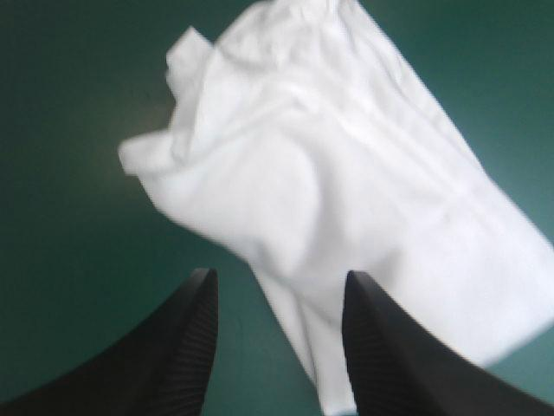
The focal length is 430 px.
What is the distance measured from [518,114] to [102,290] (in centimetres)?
30.4

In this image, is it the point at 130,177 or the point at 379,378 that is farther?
the point at 130,177

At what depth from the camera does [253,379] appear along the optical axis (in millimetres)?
276

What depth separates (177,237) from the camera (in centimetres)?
29.6

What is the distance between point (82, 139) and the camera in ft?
1.038

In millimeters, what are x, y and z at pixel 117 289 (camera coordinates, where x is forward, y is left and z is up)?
(294, 109, -70)

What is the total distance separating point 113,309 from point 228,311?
7.9cm

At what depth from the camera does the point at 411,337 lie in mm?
84

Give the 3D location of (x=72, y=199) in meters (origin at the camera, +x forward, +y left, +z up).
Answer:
(0.309, 0.146, -0.008)

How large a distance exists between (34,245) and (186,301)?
259 mm

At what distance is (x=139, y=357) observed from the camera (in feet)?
0.247

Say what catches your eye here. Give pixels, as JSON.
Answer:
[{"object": "T-shirt", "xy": [346, 173]}]

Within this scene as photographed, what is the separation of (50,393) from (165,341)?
0.022 meters

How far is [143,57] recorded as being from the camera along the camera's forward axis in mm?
322

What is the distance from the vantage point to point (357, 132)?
0.278 meters

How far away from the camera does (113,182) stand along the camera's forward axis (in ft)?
1.010

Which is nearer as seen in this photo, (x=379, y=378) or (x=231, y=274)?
(x=379, y=378)

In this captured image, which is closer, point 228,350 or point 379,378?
point 379,378
